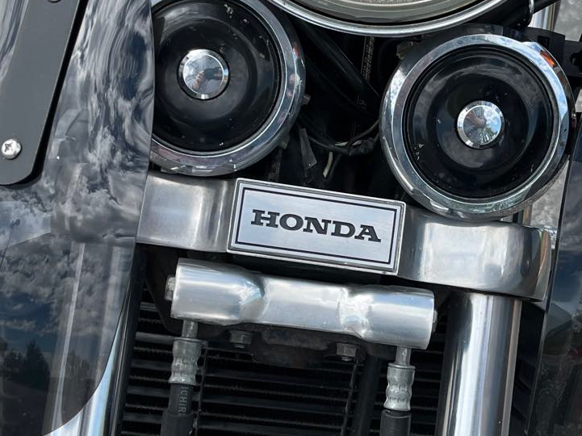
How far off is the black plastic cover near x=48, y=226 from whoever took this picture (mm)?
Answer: It's about 763 mm away.
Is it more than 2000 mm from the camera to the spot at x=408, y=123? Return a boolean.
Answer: false
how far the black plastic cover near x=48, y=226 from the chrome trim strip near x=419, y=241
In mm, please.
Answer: Approximately 178 mm.
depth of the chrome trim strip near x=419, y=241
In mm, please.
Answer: Around 777 mm.
